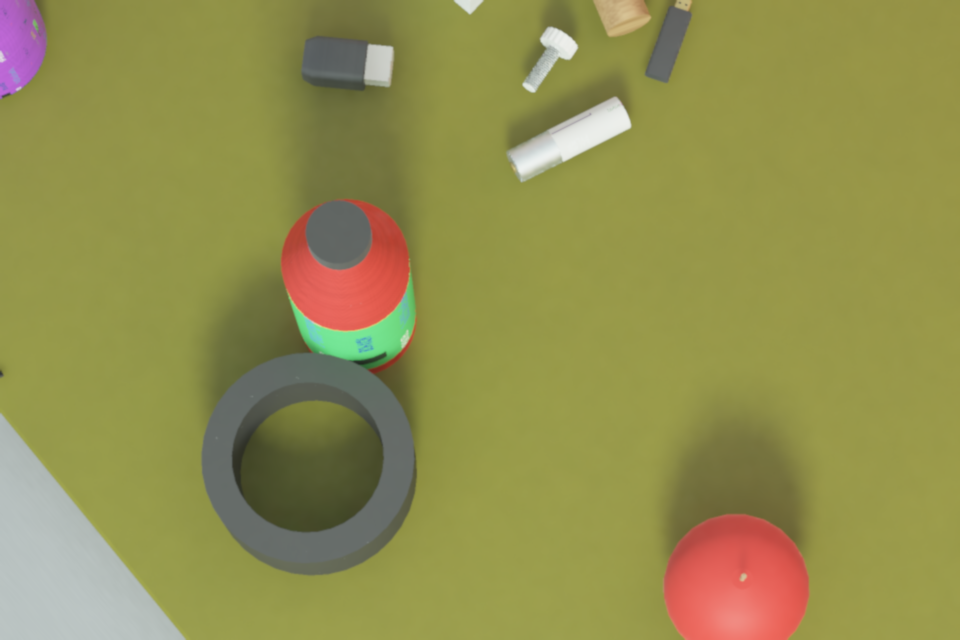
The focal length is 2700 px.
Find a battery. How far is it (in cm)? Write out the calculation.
Position in the image: (568, 139)
Endpoints: (511, 168), (625, 111)
Span in pixels = sqrt((625 - 511)**2 + (168 - 111)**2) = 127 px
Actual span ~ 6.8 cm
Depth = focal length * actual span / span in pixels = 2700 * 6.8 / 127 = 144.6 cm
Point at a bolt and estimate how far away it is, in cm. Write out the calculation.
Position in the image: (551, 54)
Endpoints: (526, 88), (565, 34)
Span in pixels = sqrt((565 - 526)**2 + (88 - 34)**2) = 67 px
Actual span ~ 3.5 cm
Depth = focal length * actual span / span in pixels = 2700 * 3.5 / 67 = 141.0 cm
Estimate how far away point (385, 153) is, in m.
1.429
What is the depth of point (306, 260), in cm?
126.0
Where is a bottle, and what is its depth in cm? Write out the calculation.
Position in the image: (350, 283)
Endpoints: (291, 302), (410, 272)
Span in pixels = sqrt((410 - 291)**2 + (302 - 272)**2) = 123 px
Actual span ~ 5.8 cm
Depth = focal length * actual span / span in pixels = 2700 * 5.8 / 123 = 127.3 cm
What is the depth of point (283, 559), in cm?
133.3
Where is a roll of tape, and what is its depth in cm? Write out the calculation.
Position in the image: (275, 395)
Endpoints: (250, 371), (372, 555)
Span in pixels = sqrt((372 - 250)**2 + (555 - 371)**2) = 221 px
Actual span ~ 11.1 cm
Depth = focal length * actual span / span in pixels = 2700 * 11.1 / 221 = 135.6 cm
